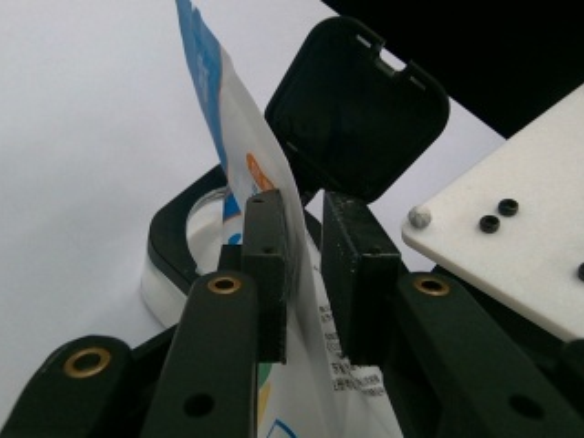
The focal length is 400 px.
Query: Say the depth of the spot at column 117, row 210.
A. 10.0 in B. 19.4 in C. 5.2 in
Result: A. 10.0 in
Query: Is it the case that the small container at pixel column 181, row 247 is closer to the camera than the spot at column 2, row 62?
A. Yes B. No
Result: A. Yes
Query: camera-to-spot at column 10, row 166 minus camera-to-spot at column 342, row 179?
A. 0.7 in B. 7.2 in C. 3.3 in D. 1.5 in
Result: D. 1.5 in
